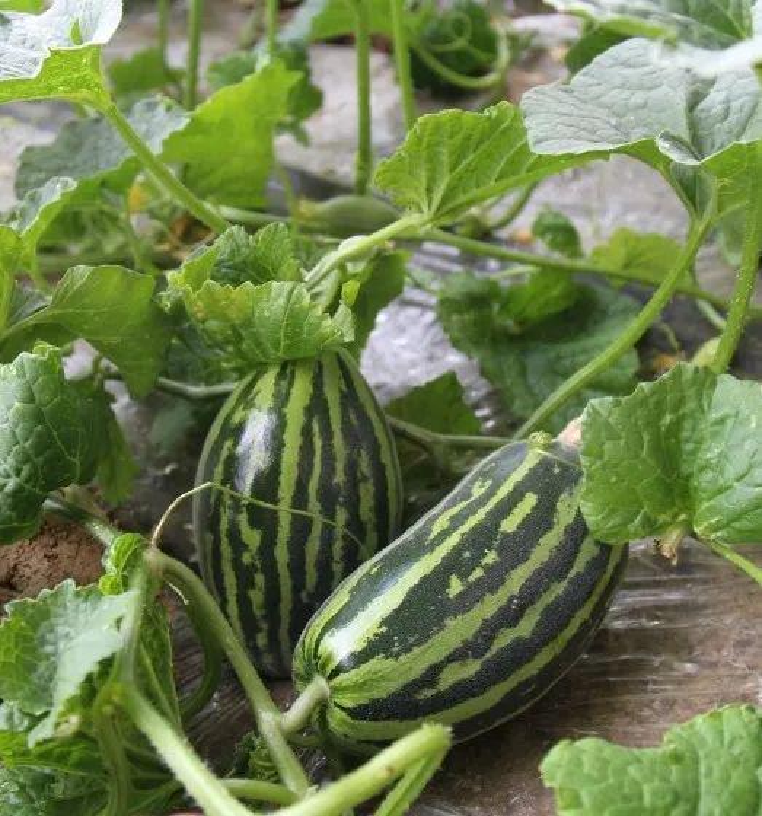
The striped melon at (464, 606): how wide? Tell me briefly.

Around 0.093 m across.

